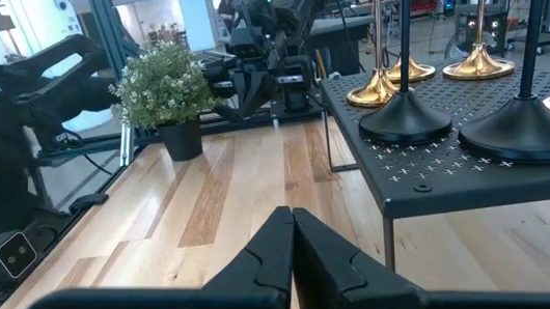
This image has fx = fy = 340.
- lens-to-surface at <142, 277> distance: 367 mm
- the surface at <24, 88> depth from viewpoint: 729 mm
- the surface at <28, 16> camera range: 3288 mm
